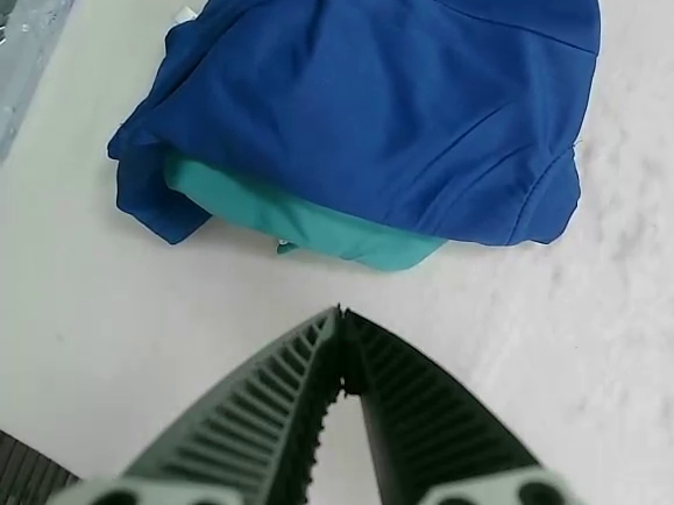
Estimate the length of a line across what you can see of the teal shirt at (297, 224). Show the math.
Physical size: about 13.7 cm
Edges: (166, 182), (417, 264)
Size in pixels = sqrt((417 - 166)^2 + (264 - 182)^2) = 264 px
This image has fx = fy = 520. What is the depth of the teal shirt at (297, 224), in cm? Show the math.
Depth = focal length * physical size / size in pixels = 520 * 13.7 / 264 = 27.0 cm
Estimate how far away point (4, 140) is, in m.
0.37
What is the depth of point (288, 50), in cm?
25.4
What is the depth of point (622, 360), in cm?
26.6
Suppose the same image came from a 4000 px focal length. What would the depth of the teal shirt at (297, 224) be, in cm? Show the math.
Depth = focal length * physical size / size in pixels = 4000 * 13.7 / 264 = 207.6 cm
